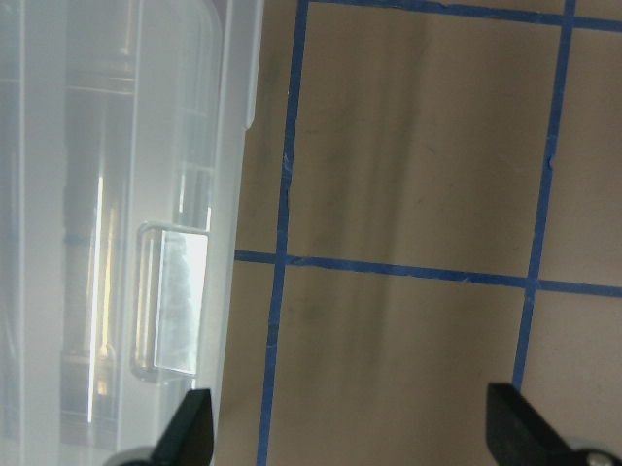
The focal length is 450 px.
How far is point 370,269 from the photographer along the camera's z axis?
423 millimetres

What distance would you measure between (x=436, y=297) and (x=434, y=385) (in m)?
0.09

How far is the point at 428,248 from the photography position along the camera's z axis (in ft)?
1.38

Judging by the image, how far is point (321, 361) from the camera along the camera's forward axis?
1.421ft

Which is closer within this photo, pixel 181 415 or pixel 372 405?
pixel 181 415

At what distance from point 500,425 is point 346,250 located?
11.42 inches

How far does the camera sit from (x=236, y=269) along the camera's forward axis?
42.3cm

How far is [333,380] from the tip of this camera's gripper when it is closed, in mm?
287

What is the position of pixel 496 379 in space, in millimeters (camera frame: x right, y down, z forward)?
(177, 139, 433)

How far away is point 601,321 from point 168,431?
438 millimetres

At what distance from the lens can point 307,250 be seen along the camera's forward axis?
16.57 inches

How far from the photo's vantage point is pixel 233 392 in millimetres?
438

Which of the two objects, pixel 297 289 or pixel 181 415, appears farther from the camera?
pixel 297 289

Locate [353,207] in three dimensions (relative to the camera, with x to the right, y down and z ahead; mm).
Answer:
(38, -25, 416)

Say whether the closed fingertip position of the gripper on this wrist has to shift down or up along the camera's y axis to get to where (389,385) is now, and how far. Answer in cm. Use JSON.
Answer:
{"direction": "down", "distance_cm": 8.9}

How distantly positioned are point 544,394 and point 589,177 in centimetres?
21.1

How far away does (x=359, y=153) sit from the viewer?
0.41 meters

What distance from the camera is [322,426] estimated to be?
0.44 m

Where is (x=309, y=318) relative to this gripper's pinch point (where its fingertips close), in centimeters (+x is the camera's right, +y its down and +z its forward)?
(-1.5, 2.3, 26.8)

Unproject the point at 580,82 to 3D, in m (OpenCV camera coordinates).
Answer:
(0.240, -0.136, 0.401)

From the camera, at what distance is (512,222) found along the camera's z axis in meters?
0.42

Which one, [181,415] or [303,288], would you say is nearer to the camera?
[181,415]

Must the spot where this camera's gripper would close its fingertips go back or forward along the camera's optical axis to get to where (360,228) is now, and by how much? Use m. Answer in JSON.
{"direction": "forward", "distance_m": 0.258}

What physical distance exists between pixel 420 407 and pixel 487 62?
1.072ft

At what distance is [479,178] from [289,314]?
8.52 inches
